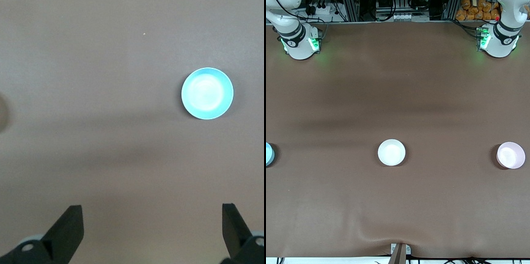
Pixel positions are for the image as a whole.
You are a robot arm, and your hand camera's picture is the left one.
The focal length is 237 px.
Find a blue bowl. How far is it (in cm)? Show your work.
Location: (208, 93)
Edge pixels: (181, 93), (233, 93)
Apparent span = 233 - 181 = 52 px
Real span ≈ 12.5 cm
Depth = focal length · real span / apparent span = 237 · 12.5 / 52 = 57.0 cm
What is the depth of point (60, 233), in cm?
11.9
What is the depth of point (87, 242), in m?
0.66
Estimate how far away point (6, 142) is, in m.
0.62
